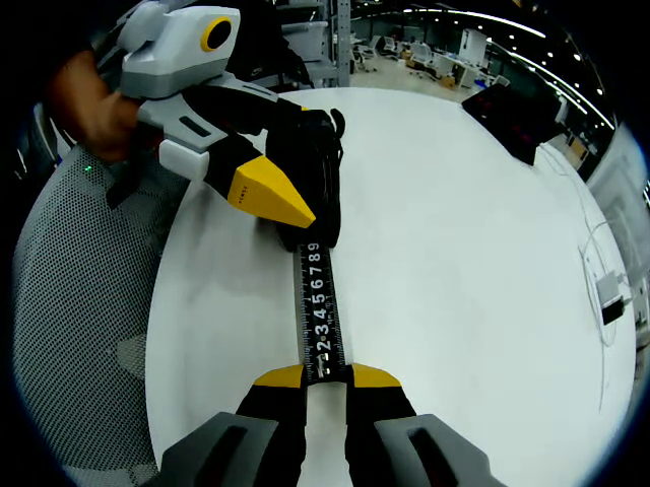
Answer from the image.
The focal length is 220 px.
camera depth of pixel (x=454, y=112):
32.0cm
camera depth of pixel (x=158, y=294):
15.2cm
camera depth of pixel (x=410, y=211):
18.5cm
camera depth of pixel (x=492, y=297):
14.3cm
camera depth of pixel (x=441, y=130):
26.7cm
camera depth of pixel (x=348, y=254):
16.6cm
